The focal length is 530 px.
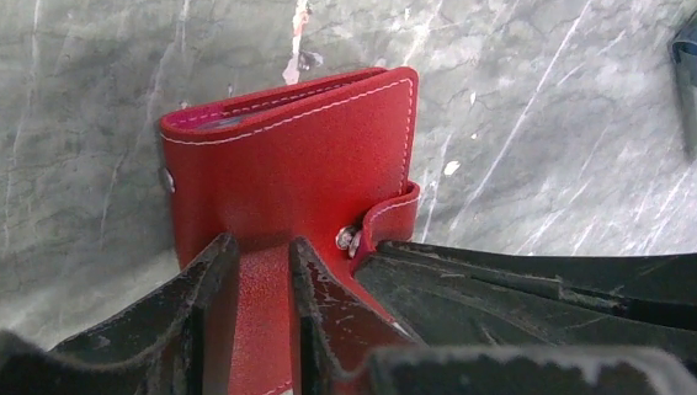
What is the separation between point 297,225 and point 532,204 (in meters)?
0.159

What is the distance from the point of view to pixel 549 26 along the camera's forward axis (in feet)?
0.710

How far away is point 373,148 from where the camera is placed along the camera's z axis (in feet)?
0.522

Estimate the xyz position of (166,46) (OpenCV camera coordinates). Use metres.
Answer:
(-0.044, -0.037, 0.123)

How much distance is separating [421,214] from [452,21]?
7.7 cm

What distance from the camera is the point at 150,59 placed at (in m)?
0.122

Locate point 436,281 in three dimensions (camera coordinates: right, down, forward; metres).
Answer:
(0.023, 0.023, 0.149)

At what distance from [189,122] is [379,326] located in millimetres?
75

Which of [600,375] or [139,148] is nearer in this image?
[600,375]

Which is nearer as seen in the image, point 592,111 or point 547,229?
point 592,111

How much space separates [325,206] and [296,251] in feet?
0.113

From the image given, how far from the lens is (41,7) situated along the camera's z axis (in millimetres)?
103

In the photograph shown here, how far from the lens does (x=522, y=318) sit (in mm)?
136

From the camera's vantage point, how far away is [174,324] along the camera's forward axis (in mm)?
82

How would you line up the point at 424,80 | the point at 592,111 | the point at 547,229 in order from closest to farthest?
the point at 424,80 < the point at 592,111 < the point at 547,229

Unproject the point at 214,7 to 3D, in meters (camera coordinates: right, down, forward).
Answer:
(-0.033, -0.047, 0.127)

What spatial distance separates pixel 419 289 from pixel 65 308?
0.097 meters

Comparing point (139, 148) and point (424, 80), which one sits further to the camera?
point (424, 80)

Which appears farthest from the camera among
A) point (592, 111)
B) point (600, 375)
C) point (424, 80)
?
point (592, 111)

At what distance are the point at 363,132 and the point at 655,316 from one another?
83 mm

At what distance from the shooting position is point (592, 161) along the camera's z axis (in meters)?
0.293

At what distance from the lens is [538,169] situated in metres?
0.261

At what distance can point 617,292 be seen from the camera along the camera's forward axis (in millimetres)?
135
